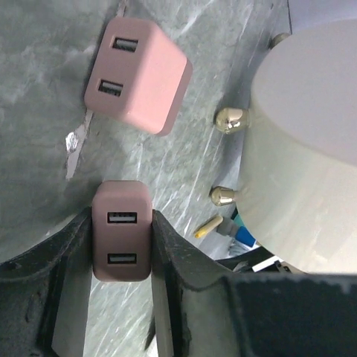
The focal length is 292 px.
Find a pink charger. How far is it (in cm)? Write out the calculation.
Pixel: (120, 242)
Edge pixels: (121, 181), (121, 281)
Size in pixels = 281 - 181 = 100 px
Physical size ~ 4.9 cm
Distance from the camera = focal length * physical size / size in pixels = 292 * 4.9 / 100 = 14.3 cm
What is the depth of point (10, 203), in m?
0.118
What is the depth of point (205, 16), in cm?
19.2
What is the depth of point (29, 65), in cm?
10.2
